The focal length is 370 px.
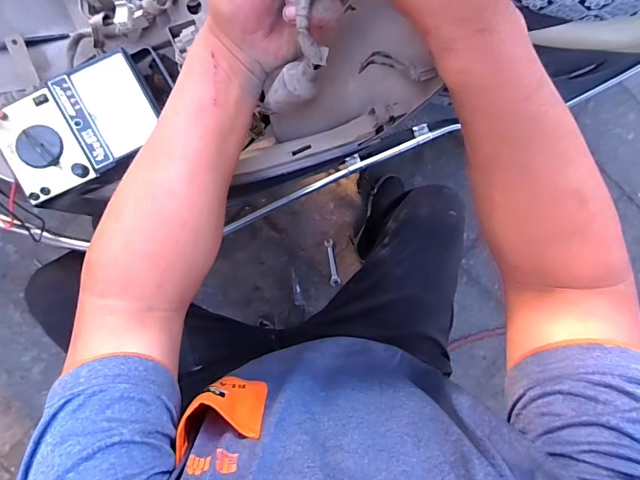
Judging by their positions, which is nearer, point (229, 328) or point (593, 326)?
point (593, 326)

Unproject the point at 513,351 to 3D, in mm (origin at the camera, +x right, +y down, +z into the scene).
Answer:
(172, 100, 333)

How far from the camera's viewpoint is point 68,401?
25.9cm

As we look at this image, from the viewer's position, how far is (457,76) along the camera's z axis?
10.33 inches

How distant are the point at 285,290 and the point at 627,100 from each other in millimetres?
1459

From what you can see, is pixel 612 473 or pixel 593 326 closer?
pixel 612 473

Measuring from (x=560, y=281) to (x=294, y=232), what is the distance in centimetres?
86.0

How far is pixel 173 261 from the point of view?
0.32 meters

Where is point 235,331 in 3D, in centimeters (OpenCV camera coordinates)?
(-13.9, 15.0, 61.4)

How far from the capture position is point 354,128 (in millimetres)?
387

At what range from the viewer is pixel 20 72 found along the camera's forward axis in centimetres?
45.1

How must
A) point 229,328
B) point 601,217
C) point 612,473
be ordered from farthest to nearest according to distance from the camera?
point 229,328 > point 601,217 > point 612,473

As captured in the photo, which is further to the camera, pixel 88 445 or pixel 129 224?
pixel 129 224

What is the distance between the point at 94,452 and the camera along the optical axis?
0.772 ft

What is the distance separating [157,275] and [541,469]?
31.7 centimetres

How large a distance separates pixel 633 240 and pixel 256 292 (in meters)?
1.32

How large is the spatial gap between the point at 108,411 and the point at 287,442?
12.7 centimetres

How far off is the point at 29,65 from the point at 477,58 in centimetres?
50.8

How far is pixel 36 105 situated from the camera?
0.40 m

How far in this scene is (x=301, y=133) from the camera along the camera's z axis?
0.44 metres

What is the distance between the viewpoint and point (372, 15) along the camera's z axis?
35.1 cm

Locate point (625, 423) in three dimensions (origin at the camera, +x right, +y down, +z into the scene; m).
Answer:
(0.197, 0.118, 0.242)

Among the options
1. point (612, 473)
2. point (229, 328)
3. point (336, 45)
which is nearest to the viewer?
point (612, 473)
